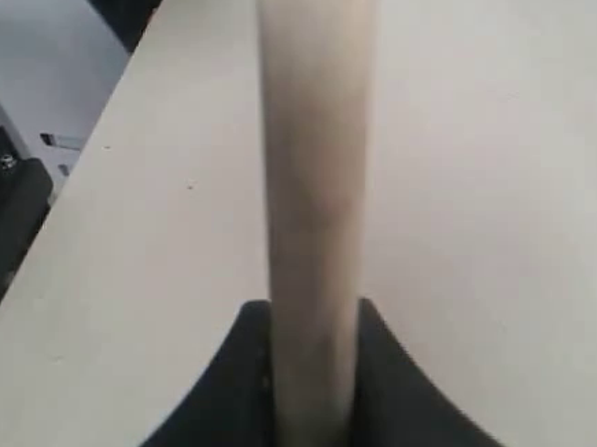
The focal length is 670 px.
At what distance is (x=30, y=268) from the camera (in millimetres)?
388

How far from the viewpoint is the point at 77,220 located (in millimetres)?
415

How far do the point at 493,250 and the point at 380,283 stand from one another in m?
0.06

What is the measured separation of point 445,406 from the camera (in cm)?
8.5

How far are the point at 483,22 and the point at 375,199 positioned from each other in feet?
0.73

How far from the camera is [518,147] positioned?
0.38 meters

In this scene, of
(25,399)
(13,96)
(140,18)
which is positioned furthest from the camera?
(13,96)

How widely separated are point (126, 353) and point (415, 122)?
0.722 feet

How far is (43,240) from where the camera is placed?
0.41m

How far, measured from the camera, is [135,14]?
1.16 metres

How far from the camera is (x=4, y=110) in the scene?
1.33 m

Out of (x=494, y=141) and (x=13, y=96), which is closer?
(x=494, y=141)

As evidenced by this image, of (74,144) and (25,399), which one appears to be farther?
(74,144)

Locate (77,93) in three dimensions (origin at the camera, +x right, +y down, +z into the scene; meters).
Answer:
(-0.425, -0.250, 1.288)

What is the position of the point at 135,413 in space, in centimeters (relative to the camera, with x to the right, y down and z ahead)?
(-6.8, 7.9, 29.2)

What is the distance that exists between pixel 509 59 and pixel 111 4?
0.91 m

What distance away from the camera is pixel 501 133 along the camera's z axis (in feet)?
1.29

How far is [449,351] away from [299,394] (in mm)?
204

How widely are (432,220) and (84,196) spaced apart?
0.23 meters

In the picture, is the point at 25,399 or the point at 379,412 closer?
the point at 379,412

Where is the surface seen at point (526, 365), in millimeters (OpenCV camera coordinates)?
(88, 55, 270)

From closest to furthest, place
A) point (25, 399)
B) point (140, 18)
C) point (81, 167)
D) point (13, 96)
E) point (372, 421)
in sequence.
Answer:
point (372, 421)
point (25, 399)
point (81, 167)
point (140, 18)
point (13, 96)

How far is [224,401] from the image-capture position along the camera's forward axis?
0.285 ft
